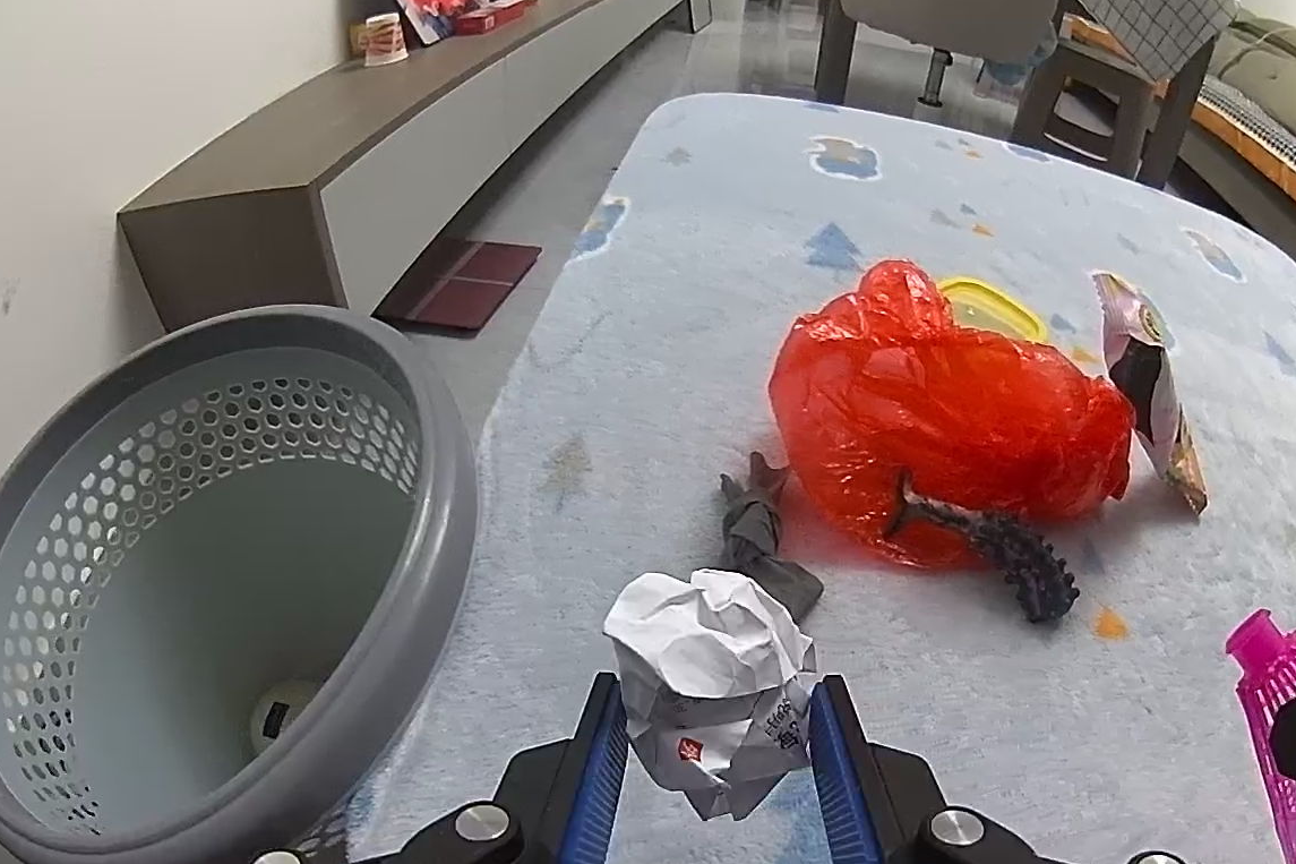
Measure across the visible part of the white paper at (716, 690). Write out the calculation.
Actual span ≈ 3.3 cm
Opposite edges: (626, 711), (815, 668)
Span in pixels = √((815 − 626)² + (711 − 668)²) = 194 px
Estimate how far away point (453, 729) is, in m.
0.181
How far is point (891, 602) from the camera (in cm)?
22.3
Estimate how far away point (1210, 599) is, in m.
0.235
